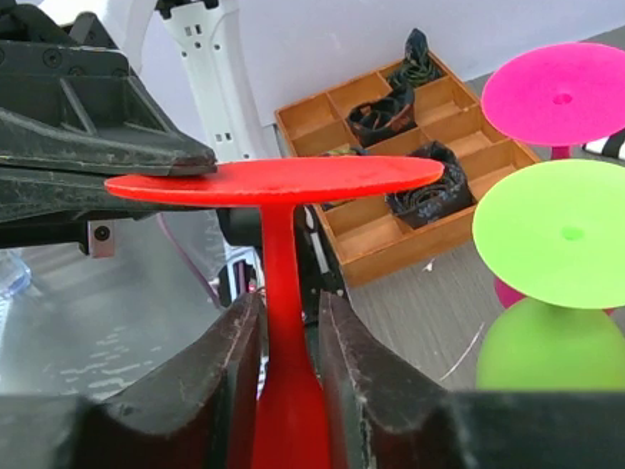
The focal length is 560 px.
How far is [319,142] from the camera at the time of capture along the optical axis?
806 mm

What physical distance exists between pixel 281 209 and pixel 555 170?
0.15 m

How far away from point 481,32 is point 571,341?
72.9 centimetres

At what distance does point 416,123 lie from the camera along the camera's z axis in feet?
2.62

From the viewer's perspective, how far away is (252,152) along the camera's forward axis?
555 millimetres

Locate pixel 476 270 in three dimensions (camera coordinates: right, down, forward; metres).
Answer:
(0.183, 0.041, 0.632)

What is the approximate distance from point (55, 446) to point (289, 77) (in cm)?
86.9

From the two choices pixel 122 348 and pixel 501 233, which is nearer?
pixel 501 233

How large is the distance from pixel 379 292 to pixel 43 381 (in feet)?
1.42

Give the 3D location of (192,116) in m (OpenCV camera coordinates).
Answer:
(-0.187, -0.184, 0.870)

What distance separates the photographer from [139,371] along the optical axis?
65.9 centimetres

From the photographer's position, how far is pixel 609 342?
0.26m

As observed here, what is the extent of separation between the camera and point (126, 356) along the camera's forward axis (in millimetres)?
681

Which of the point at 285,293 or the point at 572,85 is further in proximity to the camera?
the point at 572,85

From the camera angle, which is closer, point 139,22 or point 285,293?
point 285,293

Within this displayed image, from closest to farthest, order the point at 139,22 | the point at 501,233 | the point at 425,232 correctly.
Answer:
the point at 501,233 → the point at 139,22 → the point at 425,232

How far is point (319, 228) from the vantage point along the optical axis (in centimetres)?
69.8

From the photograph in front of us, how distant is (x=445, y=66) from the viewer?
81.3 cm

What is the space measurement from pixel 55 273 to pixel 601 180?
2.560 ft

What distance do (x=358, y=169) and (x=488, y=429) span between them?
0.384ft

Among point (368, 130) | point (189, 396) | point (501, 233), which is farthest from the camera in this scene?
point (368, 130)

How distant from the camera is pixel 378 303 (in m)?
0.64

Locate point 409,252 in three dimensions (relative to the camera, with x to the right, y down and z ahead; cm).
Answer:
(11.1, 2.0, 64.7)
